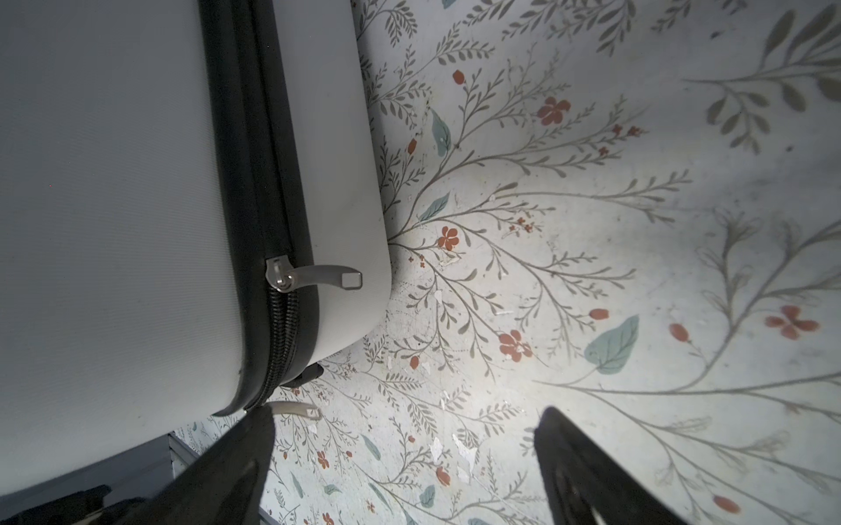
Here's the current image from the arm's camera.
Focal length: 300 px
I need to center on the luggage seen at column 194, row 252. Shift left or right? left
I need to center on the silver zipper slider seen at column 287, row 278. Shift left or right? left
As viewed from the wrist camera, by how much is the luggage seen at column 194, row 252 above or below the gripper's line (millimeters)? No need to be exact. Leave out the unit. Positive means down. -38
What advance is still needed to bring the fingertips level with the silver zipper slider seen at column 287, row 278 (millimeters)? No need to be exact. Leave out the unit. 51
How far ahead of the fingertips is the luggage seen at column 194, row 252, measured along the gripper's pointing direction (millimeters)? No need to be exact. Leave out the unit. 40
Where is the silver zipper slider seen at column 287, row 278 vertically relative to where my hand is pointing, in the wrist camera image (millimeters)? No need to be exact. Leave out the unit. Count down as positive. -21
